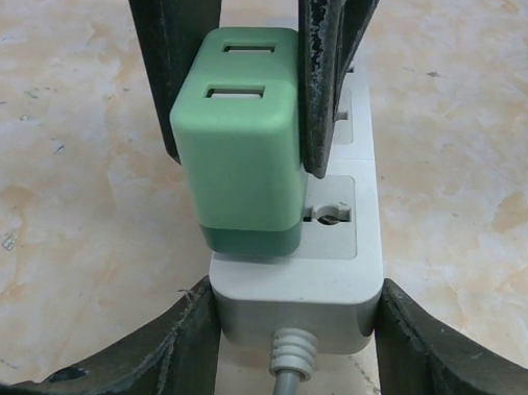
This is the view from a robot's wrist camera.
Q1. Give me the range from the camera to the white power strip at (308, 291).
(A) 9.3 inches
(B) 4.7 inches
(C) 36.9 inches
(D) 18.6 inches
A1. (B)

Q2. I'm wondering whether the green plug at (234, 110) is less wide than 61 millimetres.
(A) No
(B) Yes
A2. (B)

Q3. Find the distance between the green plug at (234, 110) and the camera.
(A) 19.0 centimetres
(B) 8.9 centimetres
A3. (B)

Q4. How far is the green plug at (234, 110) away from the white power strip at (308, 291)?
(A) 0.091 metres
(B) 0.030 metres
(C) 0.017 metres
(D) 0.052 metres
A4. (D)

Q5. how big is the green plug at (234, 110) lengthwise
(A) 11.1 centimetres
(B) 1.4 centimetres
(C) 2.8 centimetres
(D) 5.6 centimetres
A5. (D)

